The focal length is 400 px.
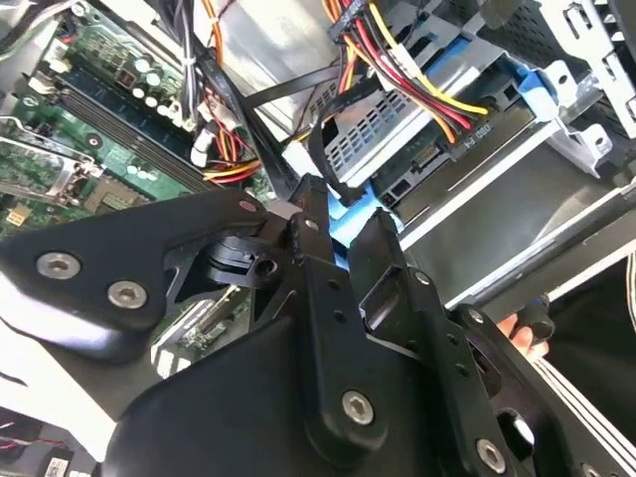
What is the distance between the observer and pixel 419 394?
0.080m

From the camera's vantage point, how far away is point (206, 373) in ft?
0.210

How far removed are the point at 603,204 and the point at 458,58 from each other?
0.289 ft

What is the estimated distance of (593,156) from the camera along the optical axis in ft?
0.536

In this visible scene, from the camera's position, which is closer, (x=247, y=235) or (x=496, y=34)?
(x=247, y=235)

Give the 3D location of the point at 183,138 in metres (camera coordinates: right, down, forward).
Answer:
(-0.092, -0.068, 0.273)

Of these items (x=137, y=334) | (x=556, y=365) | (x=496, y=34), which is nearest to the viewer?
(x=137, y=334)

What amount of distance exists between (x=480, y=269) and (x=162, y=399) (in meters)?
0.202

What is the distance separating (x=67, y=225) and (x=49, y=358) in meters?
0.025

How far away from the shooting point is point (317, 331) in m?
0.074

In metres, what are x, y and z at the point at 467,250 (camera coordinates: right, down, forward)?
(0.091, 0.009, 0.237)

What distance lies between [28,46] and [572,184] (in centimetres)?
32.7

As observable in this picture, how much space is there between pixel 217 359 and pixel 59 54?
0.856 ft

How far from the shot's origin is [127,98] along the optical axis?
0.257 meters

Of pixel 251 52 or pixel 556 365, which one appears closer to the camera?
pixel 251 52

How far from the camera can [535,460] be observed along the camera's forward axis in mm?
82

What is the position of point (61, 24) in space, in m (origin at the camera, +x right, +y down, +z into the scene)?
(-0.152, -0.127, 0.232)

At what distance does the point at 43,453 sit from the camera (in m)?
0.267

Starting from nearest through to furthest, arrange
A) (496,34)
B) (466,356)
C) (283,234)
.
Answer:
(466,356) → (283,234) → (496,34)

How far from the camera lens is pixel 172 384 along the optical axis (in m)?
0.060

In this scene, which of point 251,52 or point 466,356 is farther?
point 251,52

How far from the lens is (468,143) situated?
148 mm

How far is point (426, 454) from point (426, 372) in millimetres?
18
